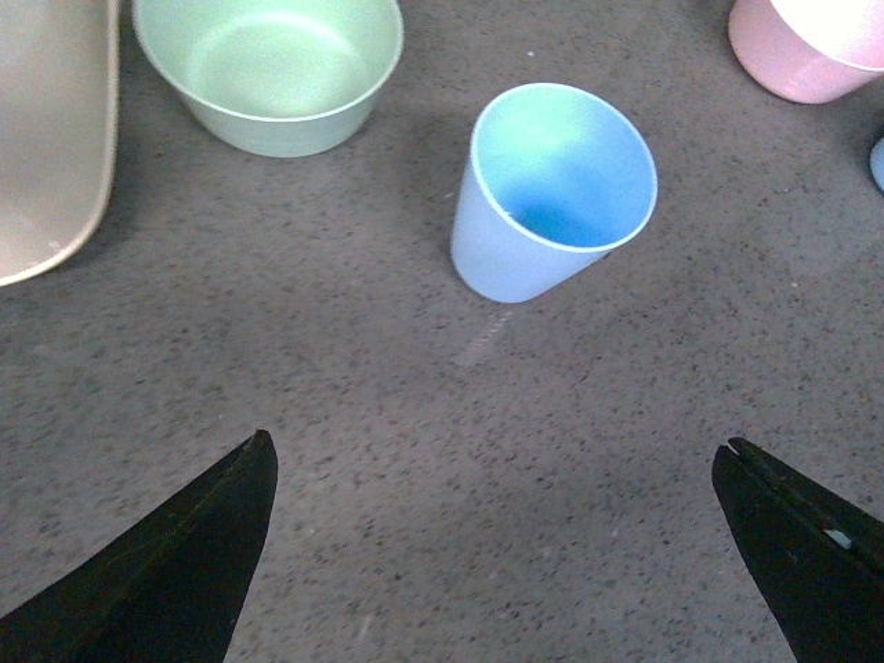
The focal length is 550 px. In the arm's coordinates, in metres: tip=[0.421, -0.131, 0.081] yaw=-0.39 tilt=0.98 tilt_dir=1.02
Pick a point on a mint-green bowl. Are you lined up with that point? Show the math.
Mint-green bowl: pixel (281, 76)
Going straight down, the gripper lands at: (372, 532)
Gap right in the picture ≈ -0.068 m
Gap up in the picture ≈ 0.227 m
Picture right, in the arm's axes = (cos(yaw), sin(yaw)) = (cos(-0.39), sin(-0.39)) = (0.925, -0.380)
Picture up, in the arm's axes = (-sin(yaw), cos(yaw)) = (0.380, 0.925)
Move = gap right * picture right + gap up * picture up = -0.068 * (0.925, -0.380) + 0.227 * (0.380, 0.925) = (0.023, 0.236) m
Target = tip + move = (0.421, -0.131) + (0.023, 0.236) = (0.444, 0.105) m
Length of the move = sqrt(0.023^2 + 0.236^2) = 0.237 m
Lined up (within 0.02 m)? 0.237 >= 0.02, so no
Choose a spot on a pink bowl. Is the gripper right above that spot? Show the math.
Pink bowl: pixel (811, 51)
Going straight down, the gripper lands at: (372, 532)
Gap right in the picture ≈ 0.242 m
Gap up in the picture ≈ 0.284 m
Picture right, in the arm's axes = (cos(yaw), sin(yaw)) = (cos(-0.39), sin(-0.39)) = (0.925, -0.380)
Picture up, in the arm's axes = (-sin(yaw), cos(yaw)) = (0.380, 0.925)
Move = gap right * picture right + gap up * picture up = 0.242 * (0.925, -0.380) + 0.284 * (0.380, 0.925) = (0.332, 0.171) m
Target = tip + move = (0.421, -0.131) + (0.332, 0.171) = (0.753, 0.040) m
Length of the move = sqrt(0.332^2 + 0.171^2) = 0.373 m
Lined up (within 0.02 m)? 0.373 >= 0.02, so no
